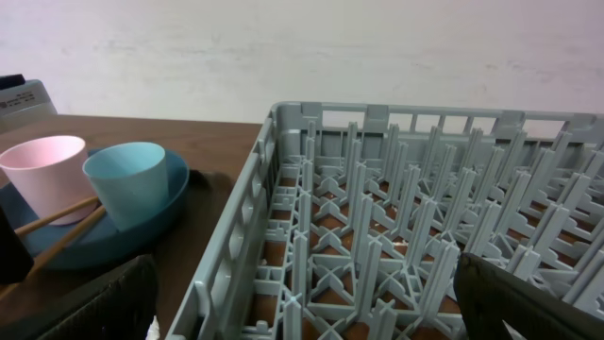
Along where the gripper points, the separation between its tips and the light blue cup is nineteen centimetres.
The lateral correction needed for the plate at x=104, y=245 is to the left.
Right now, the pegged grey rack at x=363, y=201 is eighteen centimetres from the gripper tips.
